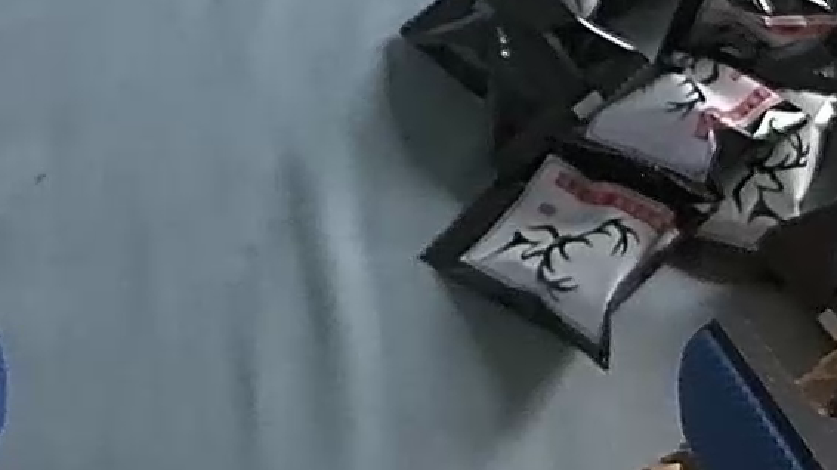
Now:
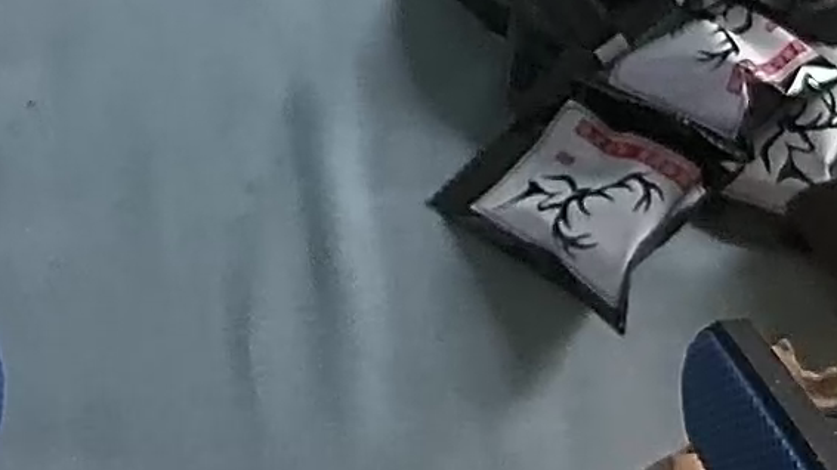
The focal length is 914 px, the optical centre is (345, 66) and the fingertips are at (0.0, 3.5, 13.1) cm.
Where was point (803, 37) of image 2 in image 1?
[768, 84]
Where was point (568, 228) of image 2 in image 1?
[551, 273]
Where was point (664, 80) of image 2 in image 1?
[637, 131]
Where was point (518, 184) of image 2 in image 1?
[503, 236]
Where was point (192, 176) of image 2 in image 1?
[191, 242]
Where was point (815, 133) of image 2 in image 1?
[784, 173]
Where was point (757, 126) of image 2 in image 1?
[726, 169]
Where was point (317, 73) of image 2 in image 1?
[308, 141]
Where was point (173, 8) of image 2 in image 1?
[170, 84]
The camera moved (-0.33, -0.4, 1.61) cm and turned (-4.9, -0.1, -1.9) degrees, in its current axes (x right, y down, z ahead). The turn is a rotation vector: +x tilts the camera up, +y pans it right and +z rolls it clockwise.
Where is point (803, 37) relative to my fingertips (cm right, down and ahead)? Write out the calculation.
Same point in image 1: (768, 84)
Lens distortion: too large to triangulate
Depth ≈ 25.2 cm
Right of the camera ≈ 13.9 cm
Down from the camera ≈ -0.9 cm
From the fingertips = (right, down, depth) - fingertips = (13.9, -0.9, 25.2) - (0.0, 3.5, 13.1) = (13.9, -4.4, 12.1) cm
If I closed now, would that point be between the fingertips? no
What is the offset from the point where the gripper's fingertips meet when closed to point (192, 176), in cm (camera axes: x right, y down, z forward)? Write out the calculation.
Same point in image 1: (191, 242)
Lens distortion: too large to triangulate
Depth ≈ 26.8 cm
Right of the camera = (x - centre x) * depth / focal length = (192 - 345) * 26.8 / 914 = -4.5 cm
Down from the camera = (y - centre y) * depth / focal length = (176 - 66) * 26.8 / 914 = 3.2 cm
From the fingertips = (right, down, depth) - fingertips = (-4.5, 3.2, 26.8) - (0.0, 3.5, 13.1) = (-4.5, -0.3, 13.7) cm
If I closed now, would that point be between the fingertips? no
